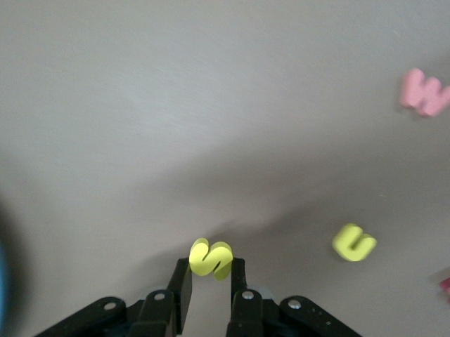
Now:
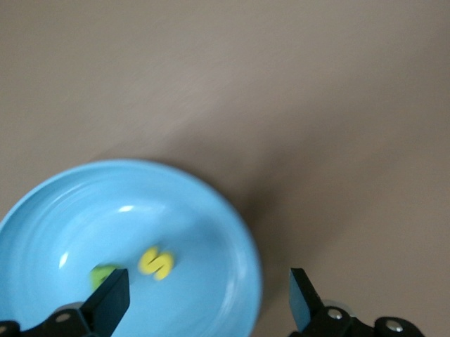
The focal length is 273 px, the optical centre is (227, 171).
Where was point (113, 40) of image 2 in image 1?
out of view
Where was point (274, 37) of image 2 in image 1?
[88, 52]
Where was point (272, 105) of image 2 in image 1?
[72, 125]
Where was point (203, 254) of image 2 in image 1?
out of view
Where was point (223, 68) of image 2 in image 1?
[23, 71]
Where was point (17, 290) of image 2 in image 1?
out of view
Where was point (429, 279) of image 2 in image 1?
out of view
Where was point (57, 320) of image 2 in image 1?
on the gripper
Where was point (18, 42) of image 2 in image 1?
out of view
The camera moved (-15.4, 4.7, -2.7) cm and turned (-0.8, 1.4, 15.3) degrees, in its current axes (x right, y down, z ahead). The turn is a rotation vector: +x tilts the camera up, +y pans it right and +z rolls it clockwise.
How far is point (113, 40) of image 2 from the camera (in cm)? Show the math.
In image 1: out of view, so can't triangulate
Depth by eye: about 19.8 cm
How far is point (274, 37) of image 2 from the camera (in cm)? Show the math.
In image 1: (88, 52)
Lens distortion: small
With the camera's turn undone = (88, 52) rotated by (0.8, -1.4, -15.3) degrees = (51, 88)
Shift in x = 51 - 274 = -223 px
Pixels from centre = 51 - 227 = -176 px
Depth = (focal length * move right - pixels from centre * move ahead) / shift = (273 * (-15.4) - (-176) * (-2.7)) / (-223) = (-4204.2 - 475.2) / (-223) = -4679.4 / (-223) = 21.0 cm
